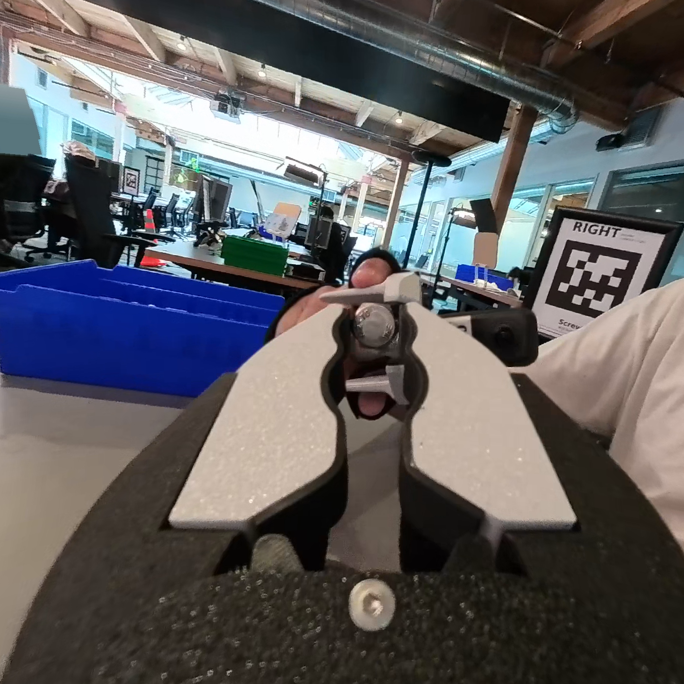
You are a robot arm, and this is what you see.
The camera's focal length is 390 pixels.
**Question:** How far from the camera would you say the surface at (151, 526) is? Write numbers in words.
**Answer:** seven centimetres

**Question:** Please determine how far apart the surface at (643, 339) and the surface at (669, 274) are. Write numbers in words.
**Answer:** four hundred thirteen centimetres

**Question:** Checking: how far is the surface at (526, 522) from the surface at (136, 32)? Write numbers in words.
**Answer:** six hundred eighty-five centimetres

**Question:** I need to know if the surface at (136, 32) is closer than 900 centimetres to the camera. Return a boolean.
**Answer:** true

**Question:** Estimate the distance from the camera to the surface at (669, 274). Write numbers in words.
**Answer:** three hundred thirty-five centimetres

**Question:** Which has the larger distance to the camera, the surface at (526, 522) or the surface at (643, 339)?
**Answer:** the surface at (643, 339)

